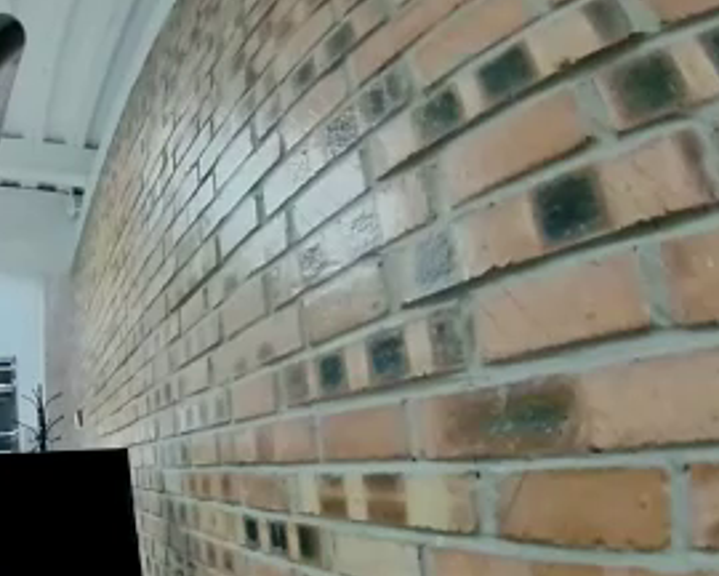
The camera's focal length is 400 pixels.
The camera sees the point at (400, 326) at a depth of 339 mm.
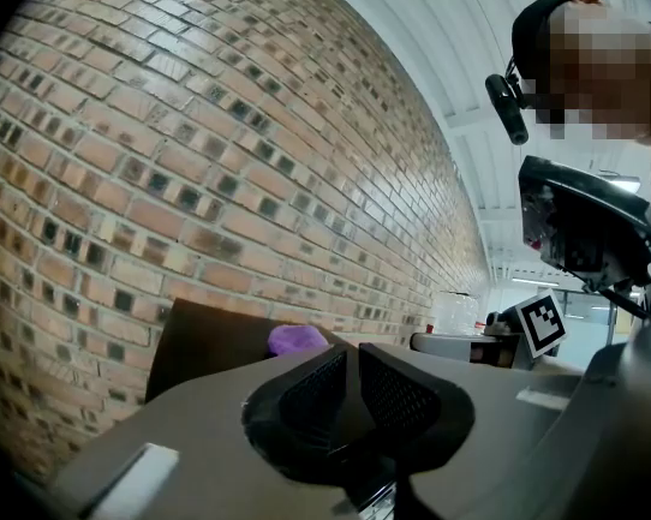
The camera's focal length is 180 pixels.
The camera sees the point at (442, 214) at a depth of 1062 mm.
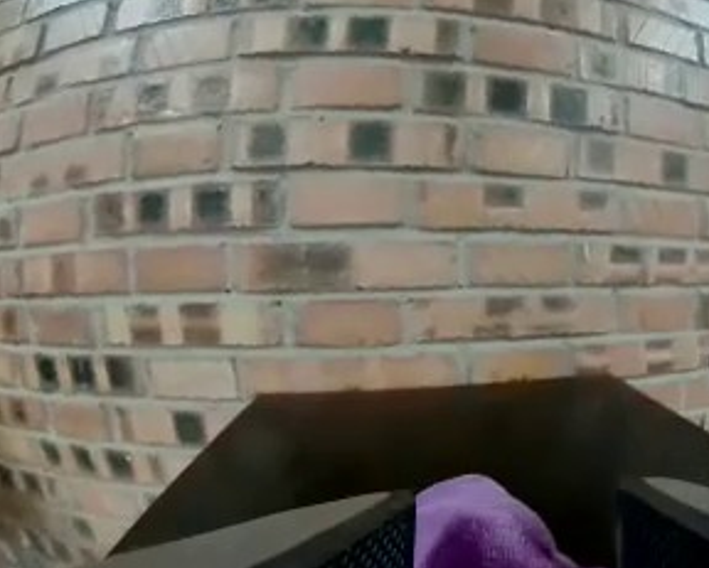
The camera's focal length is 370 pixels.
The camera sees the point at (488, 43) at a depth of 346 mm.
